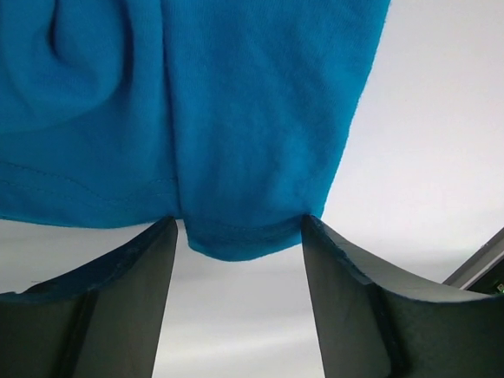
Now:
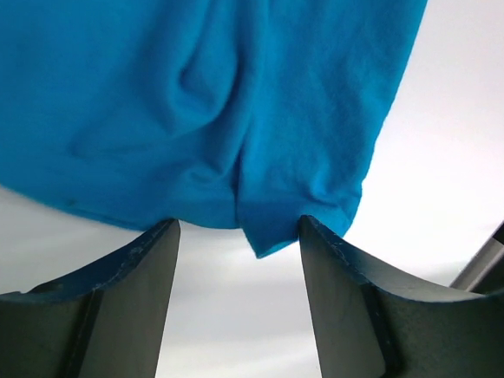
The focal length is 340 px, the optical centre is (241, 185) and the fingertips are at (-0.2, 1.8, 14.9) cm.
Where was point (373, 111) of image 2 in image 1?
[342, 89]
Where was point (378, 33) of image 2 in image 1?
out of view
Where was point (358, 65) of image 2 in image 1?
[315, 29]
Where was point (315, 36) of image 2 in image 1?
out of view
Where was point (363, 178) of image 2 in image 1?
[335, 171]
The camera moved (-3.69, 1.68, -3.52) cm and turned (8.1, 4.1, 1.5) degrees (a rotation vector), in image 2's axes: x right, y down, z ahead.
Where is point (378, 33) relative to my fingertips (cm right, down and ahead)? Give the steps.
In image 1: out of view, so can't triangulate
Estimated depth ≈ 13.1 cm
Right of the camera = (x - centre x) × depth / focal length = (378 - 241) × 13.1 / 340 = 5.3 cm
Down from the camera = (y - centre y) × depth / focal length = (33 - 185) × 13.1 / 340 = -5.9 cm
Offset = (right, down, depth) - fingertips = (5.3, -5.9, 13.1) - (-0.2, 1.8, 14.9) = (5.5, -7.7, -1.8) cm
Between the fingers? no
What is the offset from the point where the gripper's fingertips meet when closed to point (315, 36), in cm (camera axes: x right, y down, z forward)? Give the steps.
In image 1: out of view, so can't triangulate
Estimated depth ≈ 13.1 cm
Right of the camera = (x - centre x) × depth / focal length = (315 - 241) × 13.1 / 340 = 2.9 cm
Down from the camera = (y - centre y) × depth / focal length = (36 - 185) × 13.1 / 340 = -5.7 cm
Offset = (right, down, depth) - fingertips = (2.9, -5.7, 13.1) - (-0.2, 1.8, 14.9) = (3.1, -7.5, -1.8) cm
Between the fingers? no
